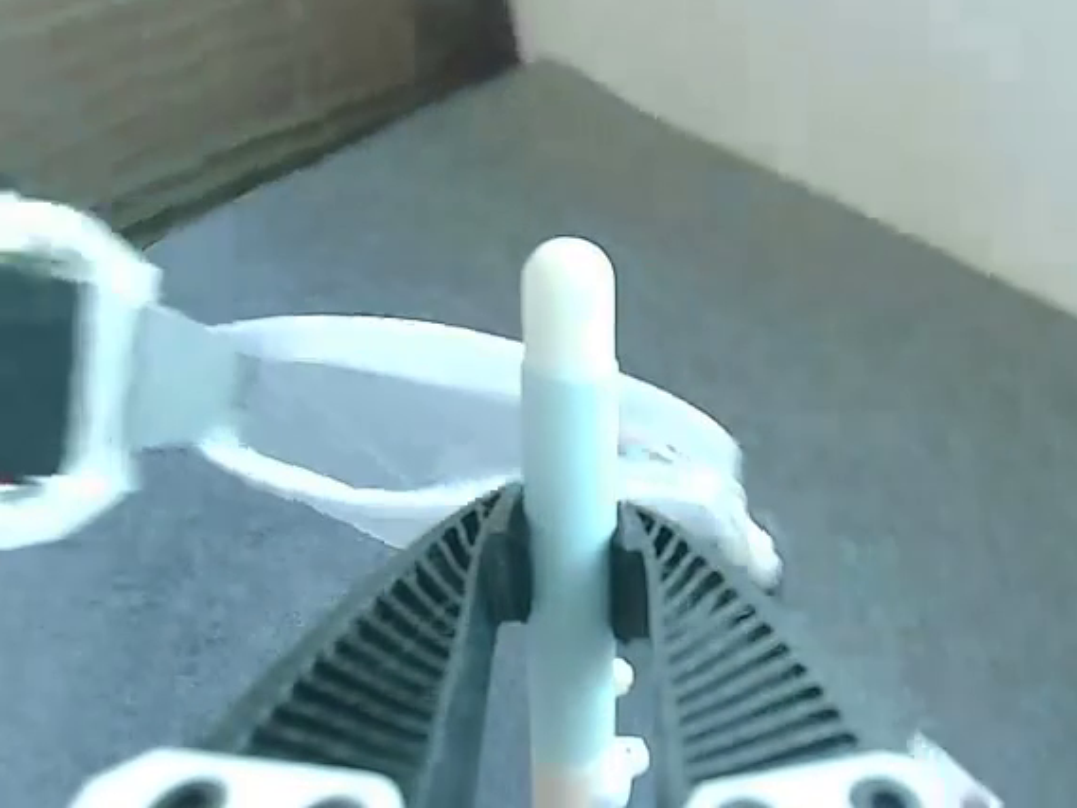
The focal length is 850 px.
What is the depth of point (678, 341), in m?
0.47
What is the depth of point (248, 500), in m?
0.41
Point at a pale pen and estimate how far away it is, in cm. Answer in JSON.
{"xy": [568, 432], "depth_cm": 11.9}
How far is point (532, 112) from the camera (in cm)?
65.4
